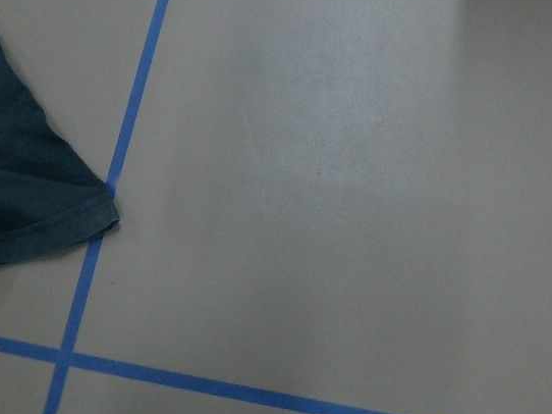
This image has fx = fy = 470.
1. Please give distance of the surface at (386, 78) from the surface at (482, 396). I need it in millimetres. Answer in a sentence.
The surface at (386, 78) and the surface at (482, 396) sit about 244 mm from each other.
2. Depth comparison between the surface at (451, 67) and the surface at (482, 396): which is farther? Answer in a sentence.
Seen from the camera, of the surface at (451, 67) and the surface at (482, 396) the further one is the surface at (451, 67).
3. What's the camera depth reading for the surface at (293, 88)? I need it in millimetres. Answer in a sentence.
The distance from the camera to the surface at (293, 88) is 381 mm.
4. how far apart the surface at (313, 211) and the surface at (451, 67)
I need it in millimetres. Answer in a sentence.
Measured in 3D, the distance from the surface at (313, 211) to the surface at (451, 67) is 164 mm.
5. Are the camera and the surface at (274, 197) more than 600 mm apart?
No.
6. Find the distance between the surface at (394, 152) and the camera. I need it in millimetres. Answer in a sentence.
The photo places the surface at (394, 152) at a depth of 366 mm.
